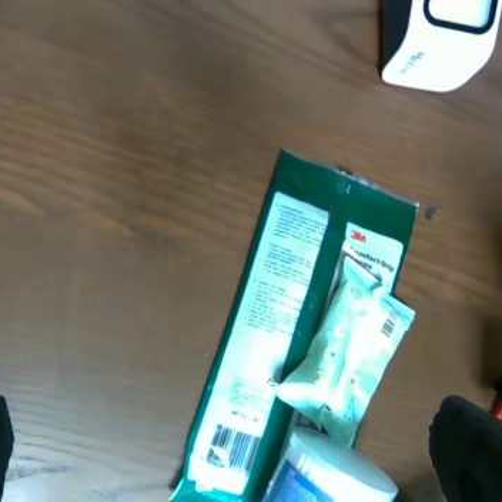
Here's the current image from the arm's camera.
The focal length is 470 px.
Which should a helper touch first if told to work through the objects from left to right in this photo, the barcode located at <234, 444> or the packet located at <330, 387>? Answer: The barcode.
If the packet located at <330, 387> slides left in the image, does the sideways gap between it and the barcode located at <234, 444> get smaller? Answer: Yes.
